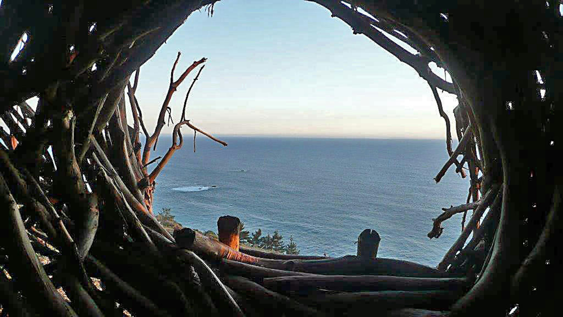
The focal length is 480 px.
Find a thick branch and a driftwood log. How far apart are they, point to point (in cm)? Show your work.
Thick branch: pixel (470, 226), depth ≈ 264.2 cm
Driftwood log: pixel (304, 266), depth ≈ 260.2 cm
Gap across the image ≈ 94.1 cm
Depth gap = 264.2 - 260.2 = 4.0 cm
Straight-line distance = sqrt(gap across the image^2 + depth gap^2) = sqrt(94.1^2 + 4.0^2) = 94.2 cm
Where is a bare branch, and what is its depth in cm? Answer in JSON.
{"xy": [455, 153], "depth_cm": 283.3}
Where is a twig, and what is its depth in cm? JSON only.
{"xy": [447, 127], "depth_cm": 288.9}
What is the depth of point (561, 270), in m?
1.836
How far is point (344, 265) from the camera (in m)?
2.540
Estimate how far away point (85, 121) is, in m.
2.204
